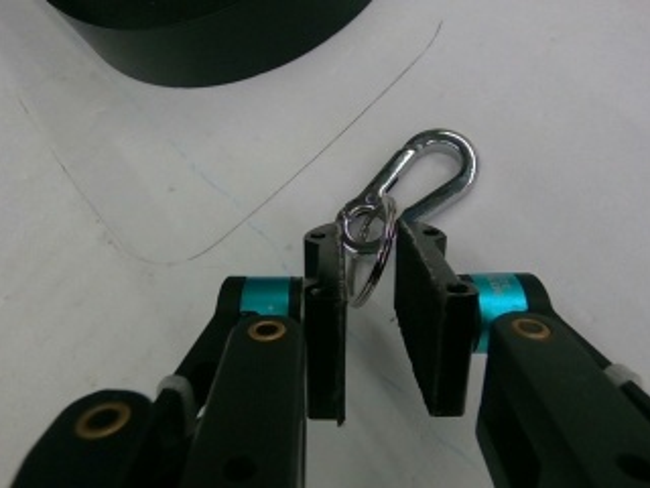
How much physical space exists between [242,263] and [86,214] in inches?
2.55

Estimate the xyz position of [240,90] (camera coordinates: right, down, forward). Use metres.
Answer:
(-0.030, -0.055, 0.159)

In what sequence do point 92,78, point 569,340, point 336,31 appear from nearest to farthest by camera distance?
point 569,340 → point 336,31 → point 92,78

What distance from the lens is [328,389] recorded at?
75 millimetres

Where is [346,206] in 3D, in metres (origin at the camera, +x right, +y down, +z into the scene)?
(0.006, -0.010, 0.121)

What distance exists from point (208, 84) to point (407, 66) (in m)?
0.07

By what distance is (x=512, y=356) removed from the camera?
0.06 metres

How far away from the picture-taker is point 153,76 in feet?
0.54

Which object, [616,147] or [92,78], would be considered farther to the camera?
[92,78]

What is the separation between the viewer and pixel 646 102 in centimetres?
12.5

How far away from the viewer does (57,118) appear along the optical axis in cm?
17.5

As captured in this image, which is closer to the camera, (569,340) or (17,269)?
(569,340)

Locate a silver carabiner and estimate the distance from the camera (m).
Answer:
(427, 173), 0.133 m

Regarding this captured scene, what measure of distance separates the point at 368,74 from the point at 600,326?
0.338 ft

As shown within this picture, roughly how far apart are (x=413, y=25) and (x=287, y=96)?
1.97 inches

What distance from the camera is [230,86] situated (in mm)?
161

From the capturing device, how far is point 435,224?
12.6 cm

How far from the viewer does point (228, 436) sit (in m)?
0.05
